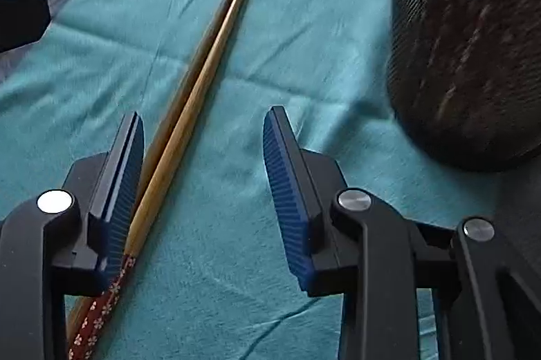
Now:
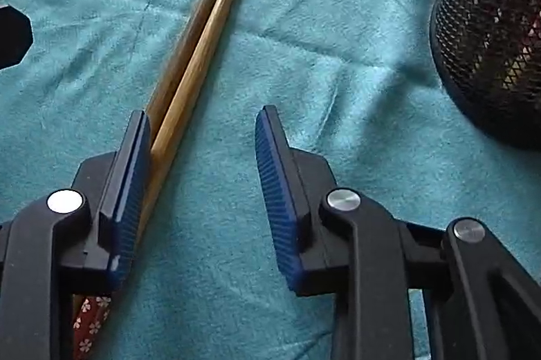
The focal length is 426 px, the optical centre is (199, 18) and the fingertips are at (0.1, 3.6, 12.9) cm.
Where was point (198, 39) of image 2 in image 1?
[195, 81]
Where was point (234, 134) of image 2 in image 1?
[221, 158]
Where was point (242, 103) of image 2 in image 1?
[228, 134]
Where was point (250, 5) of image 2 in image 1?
[238, 54]
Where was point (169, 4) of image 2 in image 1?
[173, 54]
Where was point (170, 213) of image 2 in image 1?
[166, 228]
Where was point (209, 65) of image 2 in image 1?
[203, 104]
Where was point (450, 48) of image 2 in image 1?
[396, 87]
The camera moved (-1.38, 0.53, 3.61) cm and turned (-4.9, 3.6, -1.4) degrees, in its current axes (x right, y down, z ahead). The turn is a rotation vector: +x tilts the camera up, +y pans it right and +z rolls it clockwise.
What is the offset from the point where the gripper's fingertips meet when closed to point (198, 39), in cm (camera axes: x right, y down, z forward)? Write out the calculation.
In image 1: (195, 81)
Lens distortion: small
Corrected for the turn = (195, 81) rotated by (4.9, -3.6, 1.4) degrees = (167, 44)
Parallax in x = 167 - 198 = -31 px
Pixels from centre = 167 - 199 = -32 px
Depth = (focal length × move right - pixels from centre × move ahead) / parallax = (426 × (-1.38) - (-32) × 3.61) / (-31) = (-587.88 - (-115.52)) / (-31) = -472.36 / (-31) = 15.2 cm
Right of the camera = (x - centre x) × depth / focal length = (198 - 199) × 15.2 / 426 = 0.0 cm
Down from the camera = (y - centre y) × depth / focal length = (39 - 18) × 15.2 / 426 = 0.7 cm
From the fingertips = (right, down, depth) - fingertips = (0.0, 0.7, 15.2) - (0.1, 3.6, 12.9) = (-0.1, -2.9, 2.3) cm
Between the fingers? no
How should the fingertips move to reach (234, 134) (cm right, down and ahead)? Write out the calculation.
In image 1: (221, 158)
Lens distortion: small
Corrected for the turn = (221, 158) rotated by (4.9, -3.6, 1.4) degrees = (191, 119)
Parallax in x = 191 - 234 = -43 px
Pixels from centre = 191 - 199 = -8 px
Depth = (focal length × move right - pixels from centre × move ahead) / parallax = (426 × (-1.38) - (-8) × 3.61) / (-43) = (-587.88 - (-28.88)) / (-43) = -559 / (-43) = 13.0 cm
Right of the camera = (x - centre x) × depth / focal length = (234 - 199) × 13.0 / 426 = 1.1 cm
Down from the camera = (y - centre y) × depth / focal length = (134 - 18) × 13.0 / 426 = 3.5 cm
From the fingertips = (right, down, depth) - fingertips = (1.1, 3.5, 13.0) - (0.1, 3.6, 12.9) = (1.0, -0.1, 0.1) cm
Between the fingers? yes
